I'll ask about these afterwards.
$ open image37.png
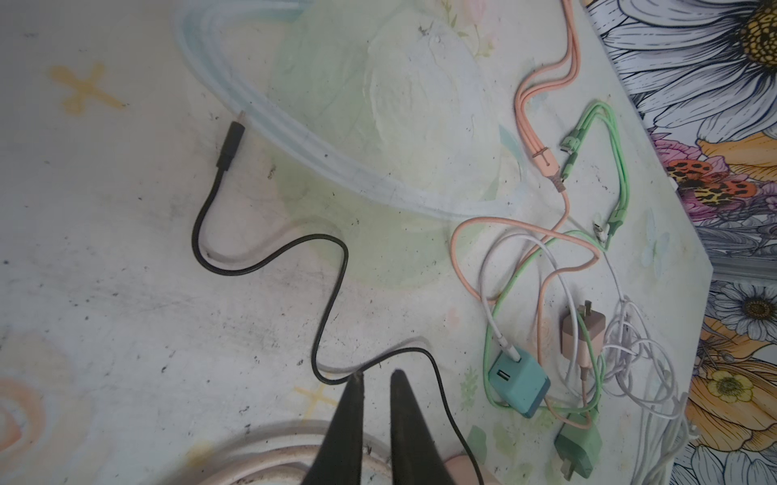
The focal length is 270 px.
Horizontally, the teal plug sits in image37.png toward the right.
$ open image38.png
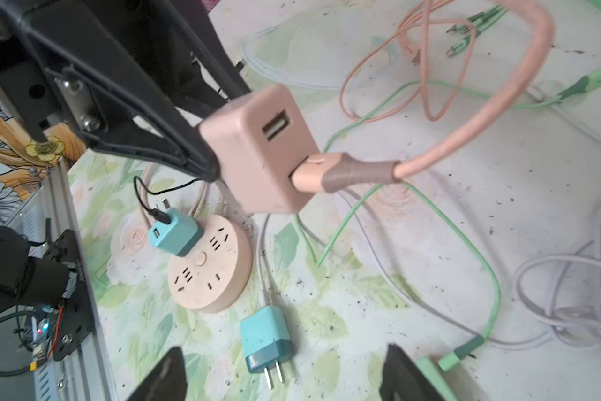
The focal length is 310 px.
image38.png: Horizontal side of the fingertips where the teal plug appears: left
